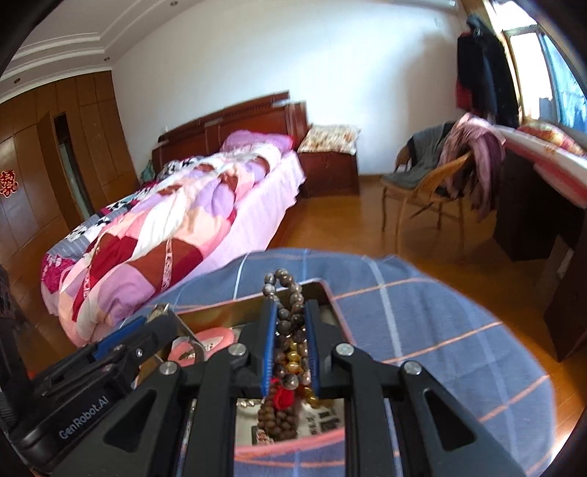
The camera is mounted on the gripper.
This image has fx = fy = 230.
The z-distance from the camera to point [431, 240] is one hundred twenty-two centimetres.
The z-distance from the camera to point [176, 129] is two hundred twenty-four centimetres.
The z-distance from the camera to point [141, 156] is two hundred sixty-five centimetres.
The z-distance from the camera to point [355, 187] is one hundred ninety-three centimetres.
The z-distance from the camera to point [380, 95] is one hundred sixty-seven centimetres.
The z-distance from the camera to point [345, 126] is one hundred eighty-three centimetres.
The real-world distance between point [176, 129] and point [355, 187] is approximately two hundred twenty-one centimetres.
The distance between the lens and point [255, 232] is one hundred eleven centimetres.
